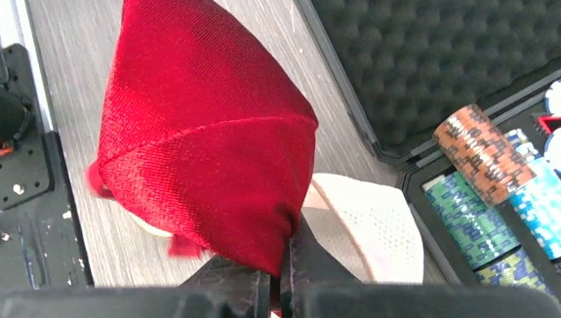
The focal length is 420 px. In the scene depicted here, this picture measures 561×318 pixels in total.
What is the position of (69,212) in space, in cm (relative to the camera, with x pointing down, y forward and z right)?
(5.7, 45.1, -22.5)

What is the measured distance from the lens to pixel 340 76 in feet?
1.054

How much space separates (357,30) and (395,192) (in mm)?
130

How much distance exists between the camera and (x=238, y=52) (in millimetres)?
104

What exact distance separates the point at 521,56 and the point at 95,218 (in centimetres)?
43.3

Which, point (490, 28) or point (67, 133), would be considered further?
point (67, 133)

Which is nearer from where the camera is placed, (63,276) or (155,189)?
(155,189)

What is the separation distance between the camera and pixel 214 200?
89mm

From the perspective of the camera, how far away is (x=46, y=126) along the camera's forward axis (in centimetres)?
48.6

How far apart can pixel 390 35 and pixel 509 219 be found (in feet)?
0.551

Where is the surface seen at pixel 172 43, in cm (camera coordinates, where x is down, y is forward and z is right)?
(-2.6, 9.6, -2.5)

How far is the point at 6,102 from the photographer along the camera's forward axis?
45.0 centimetres

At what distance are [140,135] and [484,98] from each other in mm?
332

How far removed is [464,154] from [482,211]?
0.152 feet

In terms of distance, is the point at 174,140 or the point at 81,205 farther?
the point at 81,205

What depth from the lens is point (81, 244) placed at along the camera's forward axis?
0.442 metres

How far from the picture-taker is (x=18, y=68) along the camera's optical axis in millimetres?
509

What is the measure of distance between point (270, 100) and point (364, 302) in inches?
2.92

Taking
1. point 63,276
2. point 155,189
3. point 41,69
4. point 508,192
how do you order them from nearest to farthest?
point 155,189
point 508,192
point 63,276
point 41,69

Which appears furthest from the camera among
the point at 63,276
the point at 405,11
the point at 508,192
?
the point at 63,276

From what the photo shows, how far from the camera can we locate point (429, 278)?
0.355 metres

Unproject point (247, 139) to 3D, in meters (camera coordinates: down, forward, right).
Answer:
(-0.005, 0.096, -0.007)

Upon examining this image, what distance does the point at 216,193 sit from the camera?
0.090 m
